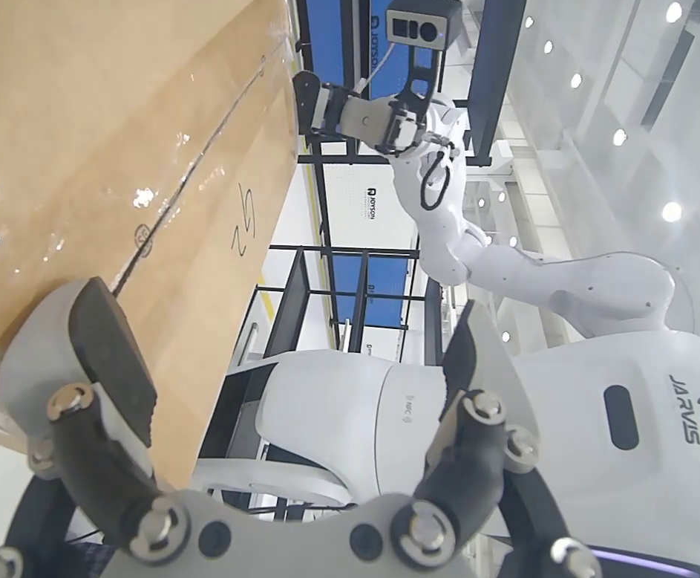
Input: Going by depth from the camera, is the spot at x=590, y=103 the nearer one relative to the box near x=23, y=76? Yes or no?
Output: no
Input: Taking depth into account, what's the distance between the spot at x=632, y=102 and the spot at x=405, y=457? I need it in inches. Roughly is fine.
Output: Somewhere around 203 inches.
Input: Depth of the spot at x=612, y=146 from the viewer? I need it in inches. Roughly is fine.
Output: Depth: 171 inches.
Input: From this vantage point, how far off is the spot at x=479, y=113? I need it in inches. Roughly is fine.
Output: 39 inches from the camera.
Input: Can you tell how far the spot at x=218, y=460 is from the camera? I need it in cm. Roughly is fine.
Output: 61 centimetres from the camera.
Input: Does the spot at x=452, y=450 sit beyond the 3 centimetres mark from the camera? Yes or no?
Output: yes
